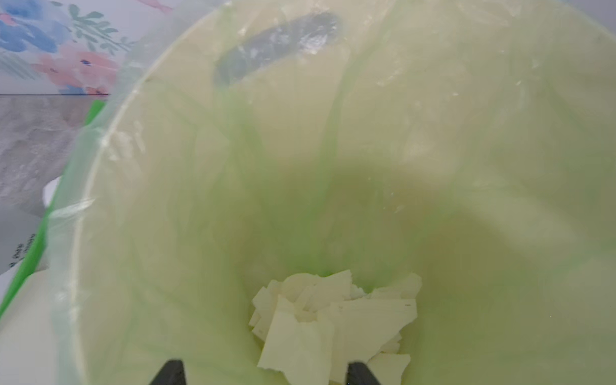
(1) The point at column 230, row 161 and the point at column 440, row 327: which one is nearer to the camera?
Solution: the point at column 230, row 161
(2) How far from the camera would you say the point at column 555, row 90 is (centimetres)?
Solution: approx. 18.6 centimetres
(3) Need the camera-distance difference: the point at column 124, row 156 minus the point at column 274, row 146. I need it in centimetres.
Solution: approx. -9.8 centimetres
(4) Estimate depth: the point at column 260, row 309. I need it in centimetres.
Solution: approx. 36.0 centimetres
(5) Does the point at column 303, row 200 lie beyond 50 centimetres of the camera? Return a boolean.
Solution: false
